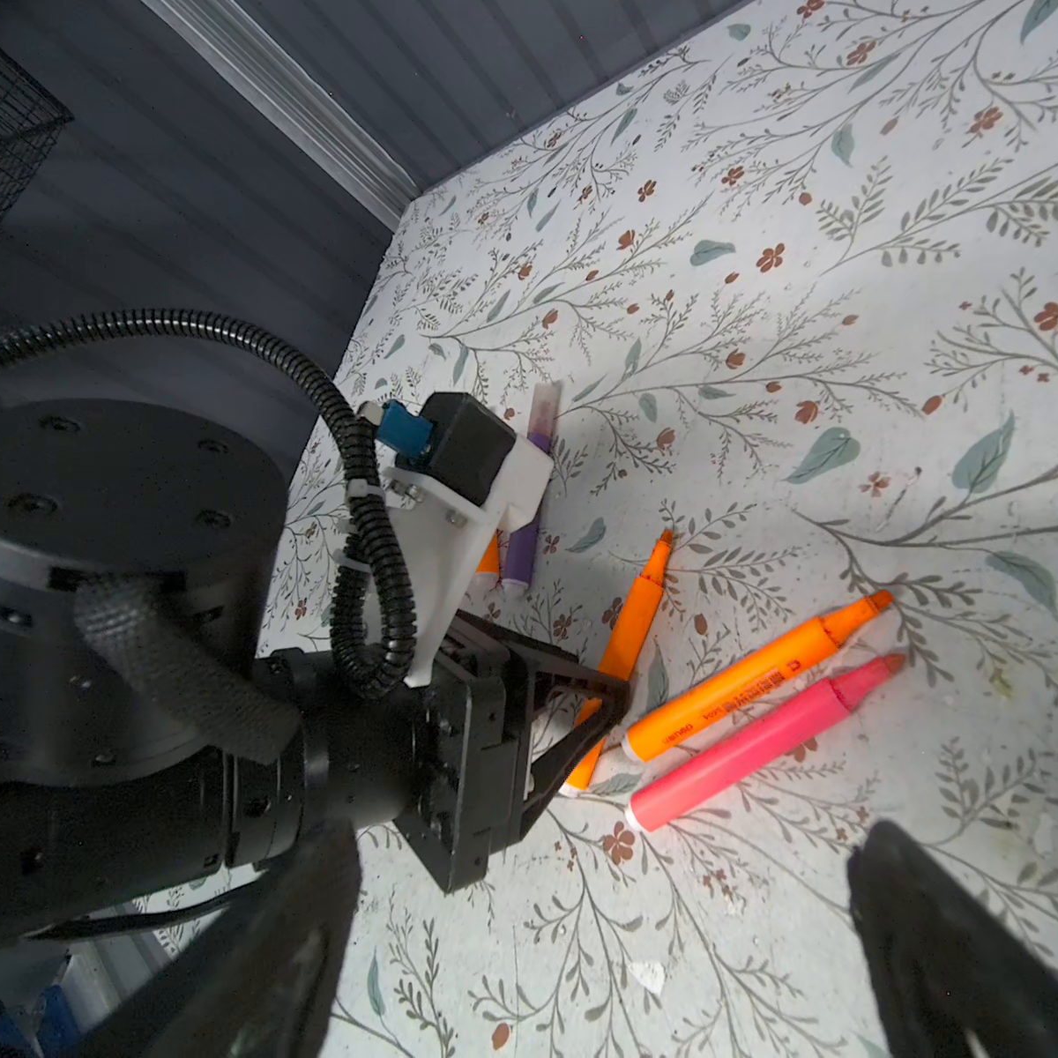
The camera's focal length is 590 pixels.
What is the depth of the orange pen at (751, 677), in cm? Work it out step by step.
Physical span ≈ 12.1 cm
Edge pixels: (627, 750), (891, 596)
Apparent span = √((891 - 627)² + (750 - 596)²) = 306 px
Distance = focal length × physical span / apparent span = 590 × 12.1 / 306 = 23.3 cm
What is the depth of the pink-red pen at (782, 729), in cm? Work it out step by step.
Physical span ≈ 12.1 cm
Edge pixels: (628, 820), (903, 658)
Apparent span = √((903 - 628)² + (820 - 658)²) = 319 px
Distance = focal length × physical span / apparent span = 590 × 12.1 / 319 = 22.4 cm
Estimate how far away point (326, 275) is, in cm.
69.2
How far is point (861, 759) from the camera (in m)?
0.211
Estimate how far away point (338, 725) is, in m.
0.183
